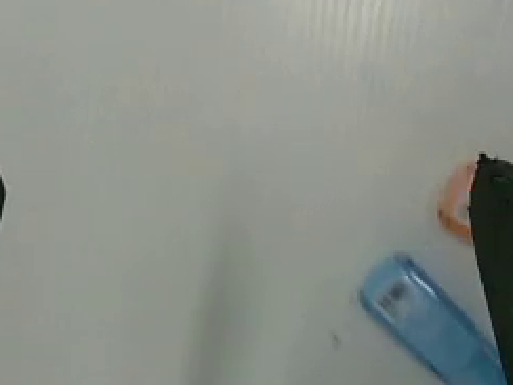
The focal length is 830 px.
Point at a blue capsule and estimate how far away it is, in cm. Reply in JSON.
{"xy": [436, 341], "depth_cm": 31.8}
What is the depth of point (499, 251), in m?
0.132
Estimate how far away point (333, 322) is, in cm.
33.6
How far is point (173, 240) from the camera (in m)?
0.348
